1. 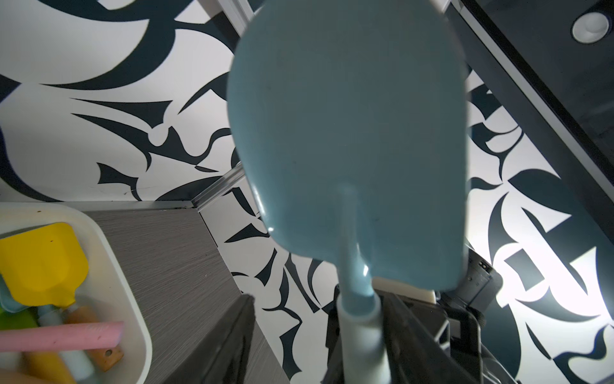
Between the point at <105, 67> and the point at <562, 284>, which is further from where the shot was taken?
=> point at <562, 284>
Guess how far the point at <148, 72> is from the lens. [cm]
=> 30.0
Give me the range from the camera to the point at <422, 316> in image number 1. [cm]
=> 12.6
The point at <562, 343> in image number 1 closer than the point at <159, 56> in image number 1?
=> nope
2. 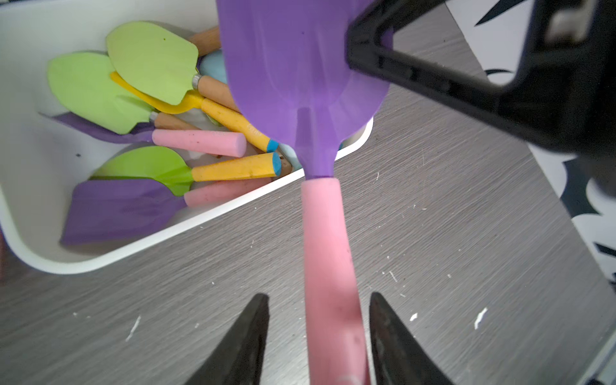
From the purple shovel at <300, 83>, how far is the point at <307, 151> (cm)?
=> 3.1
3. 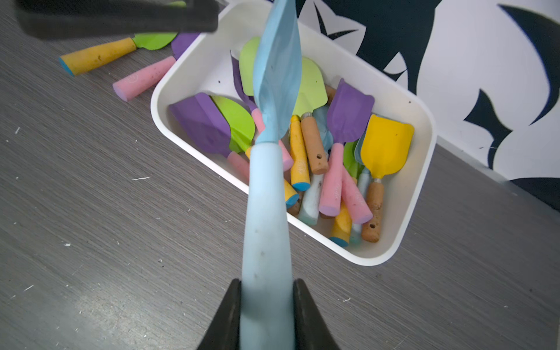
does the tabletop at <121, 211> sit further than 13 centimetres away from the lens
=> yep
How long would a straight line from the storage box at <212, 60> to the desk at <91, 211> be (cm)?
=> 26.6
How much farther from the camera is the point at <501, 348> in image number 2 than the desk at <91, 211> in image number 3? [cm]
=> 4.9
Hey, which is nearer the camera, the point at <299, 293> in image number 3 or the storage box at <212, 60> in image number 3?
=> point at <299, 293> in image number 3
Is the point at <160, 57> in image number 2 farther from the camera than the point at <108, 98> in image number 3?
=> nope
